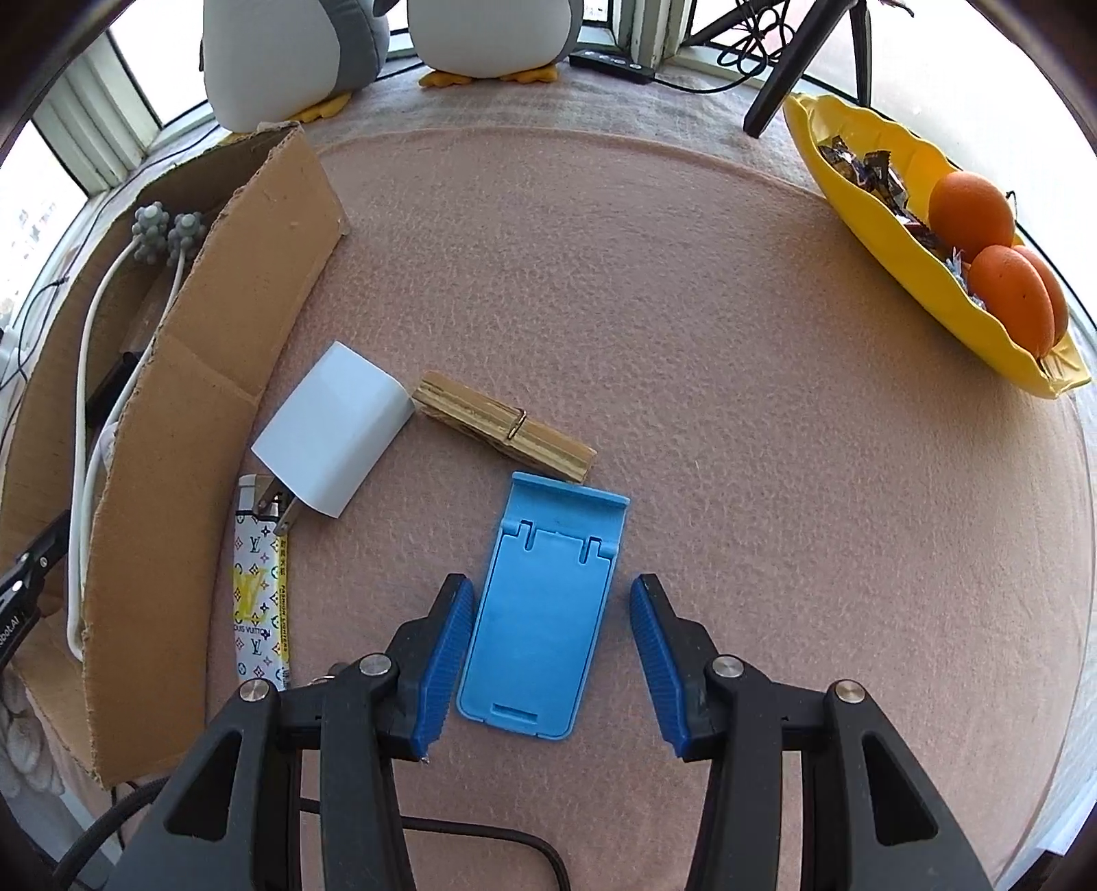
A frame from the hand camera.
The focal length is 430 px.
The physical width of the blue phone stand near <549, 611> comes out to 0.04 m.
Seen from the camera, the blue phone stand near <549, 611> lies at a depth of 0.12 m.
